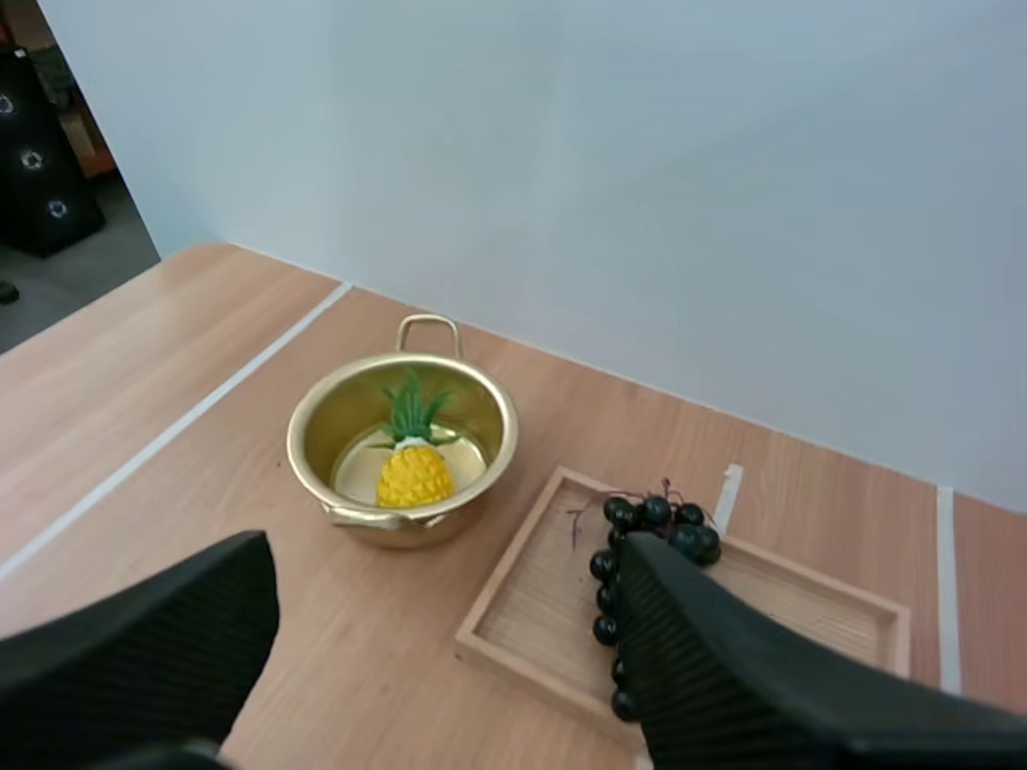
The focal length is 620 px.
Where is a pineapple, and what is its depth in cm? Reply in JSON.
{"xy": [414, 477], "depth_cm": 44.2}
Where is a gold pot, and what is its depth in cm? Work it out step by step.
Pixel: (337, 421)
Endpoints: (349, 365), (468, 524)
Size in the image = sqrt((468 - 349)**2 + (524 - 365)**2) = 199 px
True size ~ 16.0 cm
Distance = focal length * true size / size in the image = 620 * 16.0 / 199 = 49.8 cm
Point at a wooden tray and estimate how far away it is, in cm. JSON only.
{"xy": [525, 629], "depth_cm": 41.2}
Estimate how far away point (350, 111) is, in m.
0.553
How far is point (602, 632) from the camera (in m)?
0.383
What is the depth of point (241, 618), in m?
0.102
